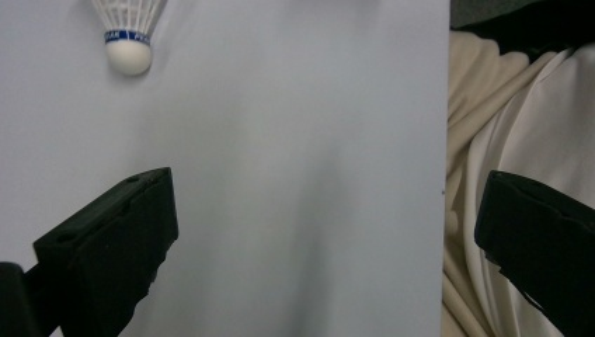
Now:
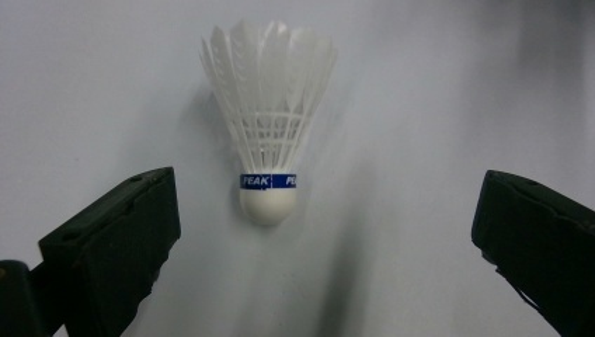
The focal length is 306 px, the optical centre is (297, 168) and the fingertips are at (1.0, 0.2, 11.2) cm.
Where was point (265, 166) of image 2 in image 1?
[118, 25]
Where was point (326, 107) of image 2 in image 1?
out of view
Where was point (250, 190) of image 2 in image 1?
[109, 42]
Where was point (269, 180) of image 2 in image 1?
[122, 35]
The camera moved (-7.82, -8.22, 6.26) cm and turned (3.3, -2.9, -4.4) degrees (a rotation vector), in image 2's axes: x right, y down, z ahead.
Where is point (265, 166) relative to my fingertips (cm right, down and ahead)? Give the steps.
Match in image 1: (118, 25)
Lens distortion: small
Corrected for the turn = (118, 25) rotated by (-3.3, 2.9, 4.4) degrees = (152, 37)
Disparity in y = 37 − 166 = -129 px
Pixels from centre = 37 − 168 = -131 px
Depth = (focal length × move down − pixels from centre × move ahead) / disparity = (306 × (-8.22) − (-131) × 6.26) / (-129) = (-2515.32 − (-820.06)) / (-129) = -1695.26 / (-129) = 13.1 cm
Right of the camera = (x − centre x) × depth / focal length = (265 − 297) × 13.1 / 306 = -1.4 cm
Down from the camera = (y − centre y) × depth / focal length = (166 − 168) × 13.1 / 306 = -0.1 cm
Offset = (right, down, depth) − fingertips = (-1.4, -0.1, 13.1) − (1.0, 0.2, 11.2) = (-2.4, -0.3, 1.9) cm
If I closed now, would that point be between the fingertips? no
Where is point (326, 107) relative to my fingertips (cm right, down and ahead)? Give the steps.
Match in image 1: out of view, so can't triangulate
Estimated depth ≈ 17.0 cm
Right of the camera = (x − centre x) × depth / focal length = (326 − 297) × 17.0 / 306 = 1.6 cm
Down from the camera = (y − centre y) × depth / focal length = (107 − 168) × 17.0 / 306 = -3.4 cm
Offset = (right, down, depth) − fingertips = (1.6, -3.4, 17.0) − (1.0, 0.2, 11.2) = (0.6, -3.6, 5.8) cm
If I closed now, would that point be between the fingertips? no
